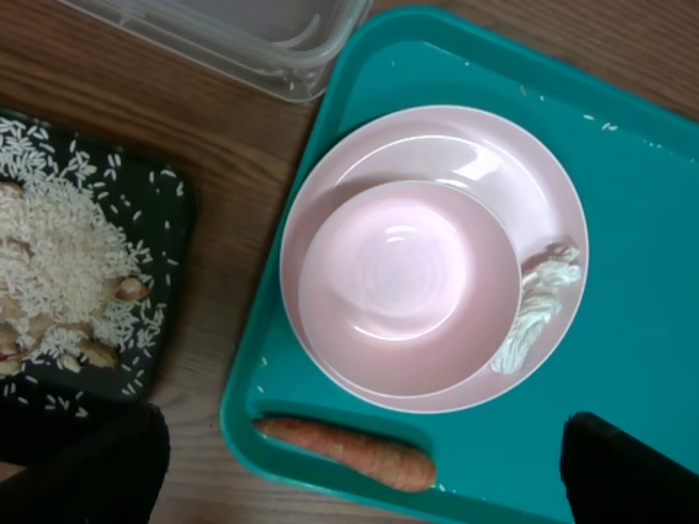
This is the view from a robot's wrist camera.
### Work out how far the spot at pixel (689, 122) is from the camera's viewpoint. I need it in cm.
28.0

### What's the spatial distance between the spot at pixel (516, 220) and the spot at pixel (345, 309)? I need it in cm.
11.9

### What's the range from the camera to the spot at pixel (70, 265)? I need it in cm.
27.2

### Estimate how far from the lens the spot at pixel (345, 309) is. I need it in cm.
29.2

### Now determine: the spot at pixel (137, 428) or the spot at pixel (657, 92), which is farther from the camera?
spot at pixel (657, 92)

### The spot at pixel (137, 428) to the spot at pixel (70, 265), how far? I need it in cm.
22.3

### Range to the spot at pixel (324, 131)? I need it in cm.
26.8

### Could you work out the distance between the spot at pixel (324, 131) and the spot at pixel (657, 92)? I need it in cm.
21.3

